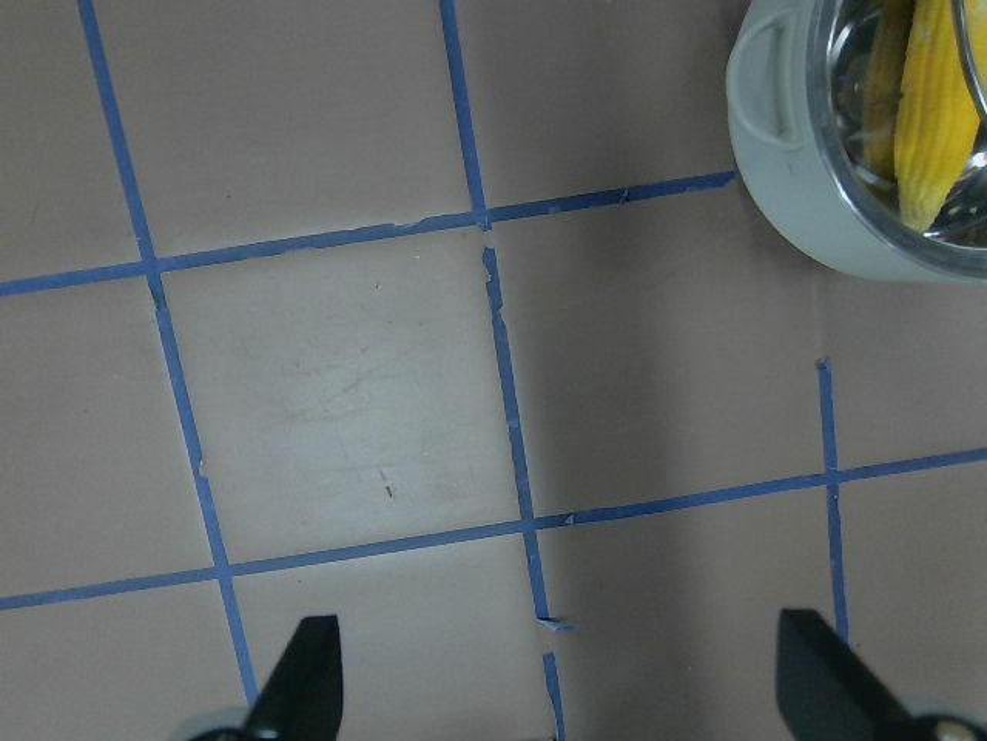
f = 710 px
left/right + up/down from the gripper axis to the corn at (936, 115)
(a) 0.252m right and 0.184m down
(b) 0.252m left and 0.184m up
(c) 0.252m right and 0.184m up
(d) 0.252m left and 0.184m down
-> c
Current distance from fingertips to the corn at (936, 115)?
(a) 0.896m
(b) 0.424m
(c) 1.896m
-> b
